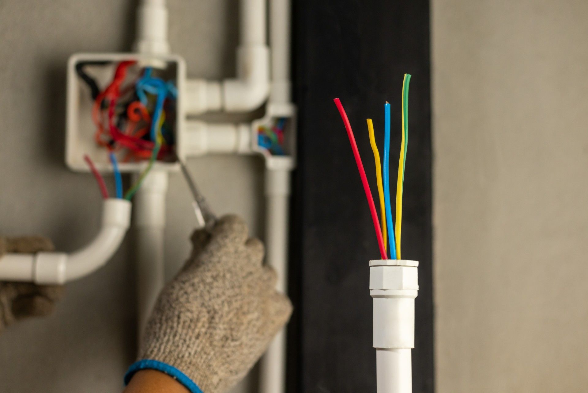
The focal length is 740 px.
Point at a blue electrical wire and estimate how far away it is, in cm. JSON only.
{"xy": [387, 183], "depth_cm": 39.6}
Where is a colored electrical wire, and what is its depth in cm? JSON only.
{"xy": [401, 167], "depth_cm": 38.6}
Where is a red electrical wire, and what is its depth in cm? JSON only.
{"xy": [363, 178], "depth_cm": 39.1}
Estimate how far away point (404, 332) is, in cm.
37.7
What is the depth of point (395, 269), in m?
0.377
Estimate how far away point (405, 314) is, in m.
0.379
